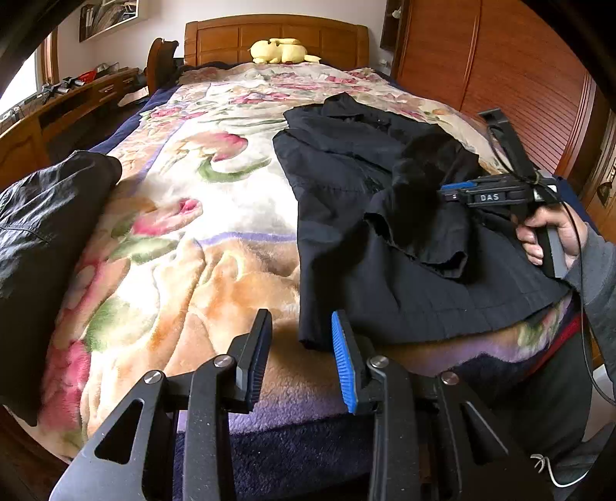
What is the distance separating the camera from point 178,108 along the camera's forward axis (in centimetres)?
58.9

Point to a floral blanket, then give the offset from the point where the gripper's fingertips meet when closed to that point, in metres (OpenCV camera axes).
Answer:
(193, 251), offset (-0.093, -0.043, 0.059)

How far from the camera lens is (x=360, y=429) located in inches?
3.94

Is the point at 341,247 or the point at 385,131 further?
the point at 385,131

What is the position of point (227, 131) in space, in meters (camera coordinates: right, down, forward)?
(-0.146, -0.253, 0.400)

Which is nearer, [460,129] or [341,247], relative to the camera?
[341,247]

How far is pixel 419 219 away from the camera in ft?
0.672

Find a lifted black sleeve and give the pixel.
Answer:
(424, 170)

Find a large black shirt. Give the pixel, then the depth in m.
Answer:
[347,278], 0.158 m

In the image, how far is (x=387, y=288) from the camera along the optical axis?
0.513 ft

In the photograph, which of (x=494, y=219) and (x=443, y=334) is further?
(x=494, y=219)

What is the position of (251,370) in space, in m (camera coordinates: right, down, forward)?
(-0.017, 0.037, 0.074)

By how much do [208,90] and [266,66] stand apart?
619 millimetres

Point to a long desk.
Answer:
[77, 96]

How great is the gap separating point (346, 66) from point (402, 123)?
1.460m

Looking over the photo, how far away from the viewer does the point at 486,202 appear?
0.688ft

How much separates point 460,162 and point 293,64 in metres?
1.409

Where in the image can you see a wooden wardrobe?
[501,77]

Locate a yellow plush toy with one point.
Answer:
(281, 50)

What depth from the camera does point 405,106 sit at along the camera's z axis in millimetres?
743

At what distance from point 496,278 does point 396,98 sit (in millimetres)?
998

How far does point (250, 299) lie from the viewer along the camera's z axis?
14.1cm

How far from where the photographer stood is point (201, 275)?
16.3 cm
